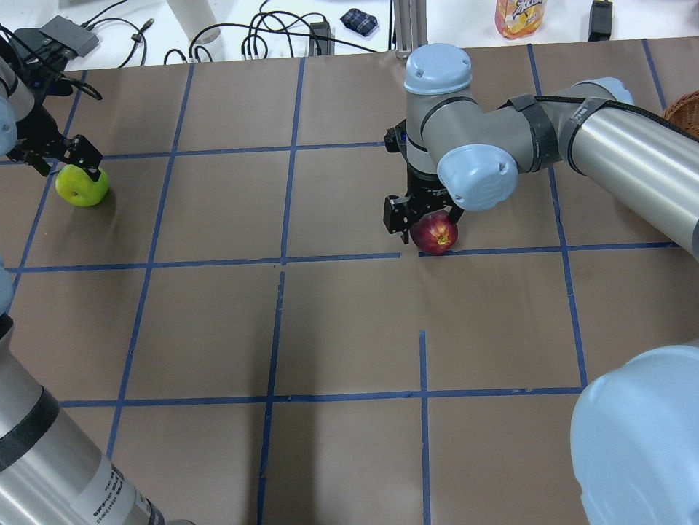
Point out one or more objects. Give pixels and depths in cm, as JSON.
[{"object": "orange drink bottle", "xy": [513, 20], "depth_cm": 114.8}]
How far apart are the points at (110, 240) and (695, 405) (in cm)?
99.1
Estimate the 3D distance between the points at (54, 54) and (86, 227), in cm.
57.2
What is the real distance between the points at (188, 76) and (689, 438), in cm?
116.2
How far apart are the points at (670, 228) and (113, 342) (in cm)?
84.7
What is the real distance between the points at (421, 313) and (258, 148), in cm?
46.8
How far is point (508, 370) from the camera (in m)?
0.795
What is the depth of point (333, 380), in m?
0.801
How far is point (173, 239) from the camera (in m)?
0.922
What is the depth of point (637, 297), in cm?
83.2
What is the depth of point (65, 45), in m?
1.222
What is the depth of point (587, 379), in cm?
78.0
